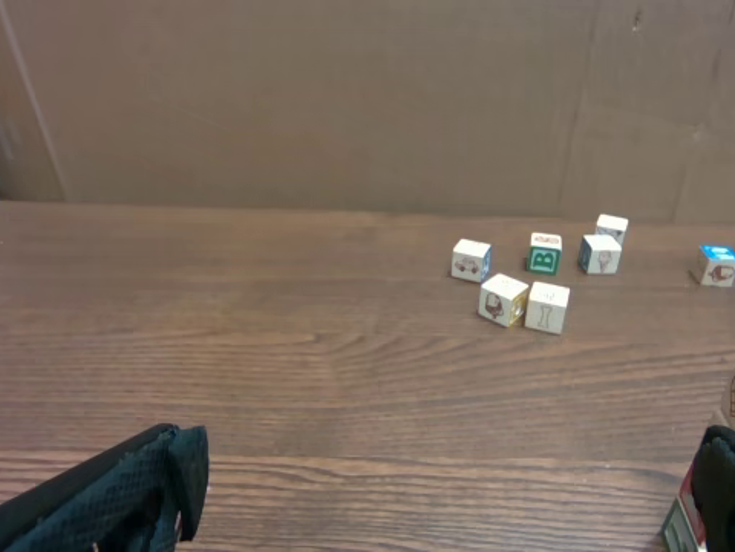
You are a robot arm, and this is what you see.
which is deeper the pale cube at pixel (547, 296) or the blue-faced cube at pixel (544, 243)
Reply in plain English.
In this photo, of the pale cube at pixel (547, 296) and the blue-faced cube at pixel (544, 243), the more distant one is the blue-faced cube.
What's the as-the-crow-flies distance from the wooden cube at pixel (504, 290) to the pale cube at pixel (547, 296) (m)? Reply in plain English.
Taking depth into account, the wooden cube at pixel (504, 290) and the pale cube at pixel (547, 296) are 0.035 meters apart.
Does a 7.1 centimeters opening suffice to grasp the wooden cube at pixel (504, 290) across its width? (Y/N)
Y
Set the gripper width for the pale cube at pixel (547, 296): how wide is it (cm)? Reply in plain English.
A gripper closing on the pale cube at pixel (547, 296) needs an opening of about 3.1 centimeters.
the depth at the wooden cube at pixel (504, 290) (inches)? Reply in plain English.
Looking through the camera, the wooden cube at pixel (504, 290) is about 16.2 inches away.
